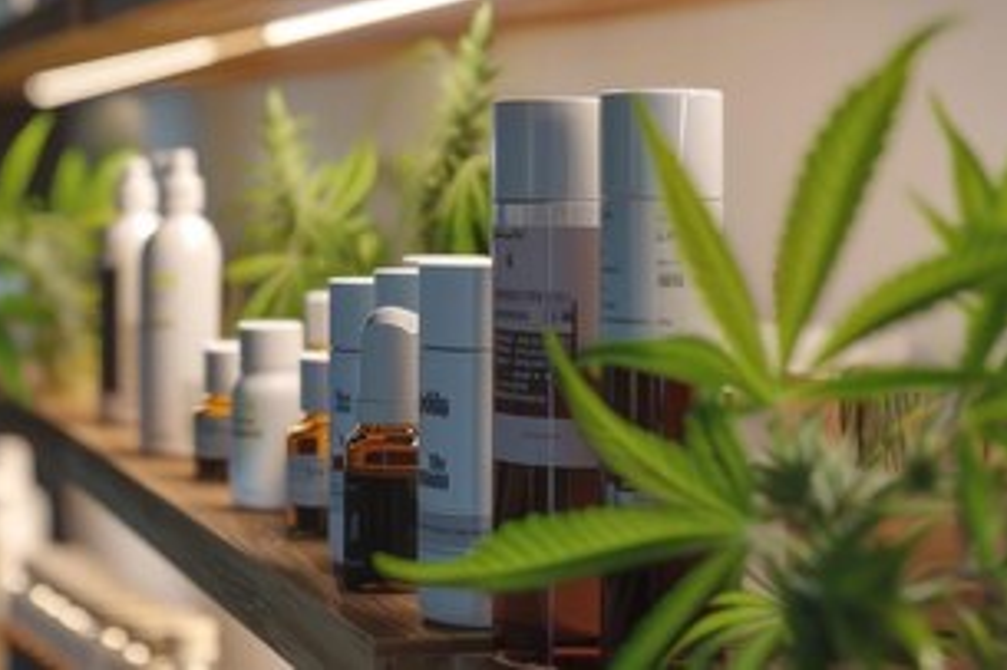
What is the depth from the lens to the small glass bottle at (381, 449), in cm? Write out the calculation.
Edge pixels: (382, 308), (377, 592)
Real size parallel to the image plane ≈ 17.0 cm
Size in the image = √((382 - 377)² + (592 - 308)²) = 284 px
Focal length ≈ 2460 px
Distance = focal length · real size / size in the image = 2460 · 17.0 / 284 = 147.3 cm
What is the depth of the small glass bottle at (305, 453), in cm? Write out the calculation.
Edge pixels: (308, 350), (307, 534)
Real size parallel to the image plane ≈ 13.0 cm
Size in the image = √((308 - 307)² + (534 - 350)²) = 184 px
Distance = focal length · real size / size in the image = 2460 · 13.0 / 184 = 173.8 cm
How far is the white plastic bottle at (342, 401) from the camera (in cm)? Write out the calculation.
Edge pixels: (345, 276), (342, 567)
Real size parallel to the image plane ≈ 19.0 cm
Size in the image = √((345 - 342)² + (567 - 276)²) = 291 px
Distance = focal length · real size / size in the image = 2460 · 19.0 / 291 = 160.6 cm
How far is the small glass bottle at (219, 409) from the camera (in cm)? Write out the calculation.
Edge pixels: (223, 338), (207, 480)
Real size parallel to the image plane ≈ 12.4 cm
Size in the image = √((223 - 207)² + (480 - 338)²) = 143 px
Distance = focal length · real size / size in the image = 2460 · 12.4 / 143 = 213.3 cm
